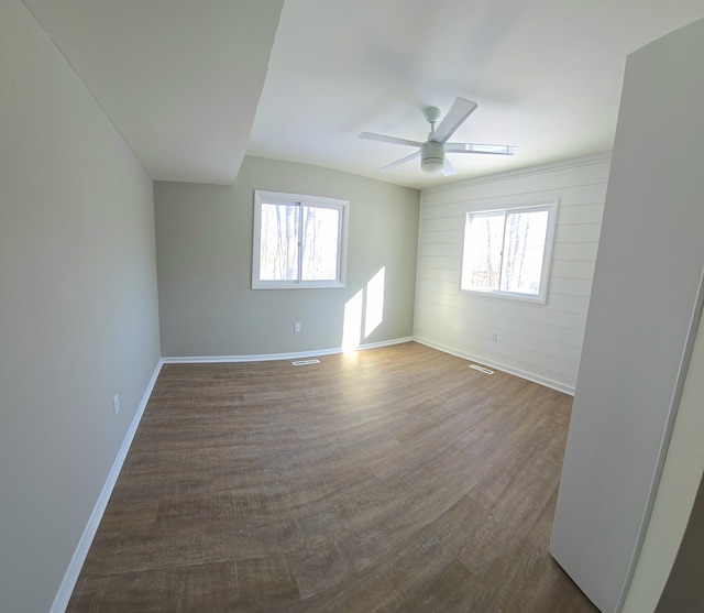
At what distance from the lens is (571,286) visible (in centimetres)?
354

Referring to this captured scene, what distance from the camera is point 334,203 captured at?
4430 mm

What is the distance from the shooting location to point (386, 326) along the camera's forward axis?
5.29 meters

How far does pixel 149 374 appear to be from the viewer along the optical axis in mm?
3154

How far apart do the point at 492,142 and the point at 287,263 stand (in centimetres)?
283

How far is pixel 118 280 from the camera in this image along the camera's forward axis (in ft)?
7.07

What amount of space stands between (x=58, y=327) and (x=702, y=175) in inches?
95.8

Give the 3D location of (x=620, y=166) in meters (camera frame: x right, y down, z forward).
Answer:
(1.09, -0.57, 1.24)

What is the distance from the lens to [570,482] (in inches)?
56.4

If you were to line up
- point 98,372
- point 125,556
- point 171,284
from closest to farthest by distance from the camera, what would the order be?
1. point 125,556
2. point 98,372
3. point 171,284

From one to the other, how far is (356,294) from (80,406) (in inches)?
146

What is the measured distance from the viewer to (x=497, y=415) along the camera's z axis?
9.80 ft

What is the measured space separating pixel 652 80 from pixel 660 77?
0.08 ft

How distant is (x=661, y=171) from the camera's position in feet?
3.63

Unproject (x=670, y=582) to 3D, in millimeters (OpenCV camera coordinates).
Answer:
(439, 380, 420)

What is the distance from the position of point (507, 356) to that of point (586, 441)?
9.96 feet

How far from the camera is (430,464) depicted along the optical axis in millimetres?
2209

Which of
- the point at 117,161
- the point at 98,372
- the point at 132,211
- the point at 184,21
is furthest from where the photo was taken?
the point at 132,211

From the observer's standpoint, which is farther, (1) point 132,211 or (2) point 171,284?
(2) point 171,284

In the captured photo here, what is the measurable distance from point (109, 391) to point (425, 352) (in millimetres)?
4074

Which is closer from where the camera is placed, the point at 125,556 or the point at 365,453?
the point at 125,556

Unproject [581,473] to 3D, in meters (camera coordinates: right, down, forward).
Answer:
(1.04, 0.76, 1.39)
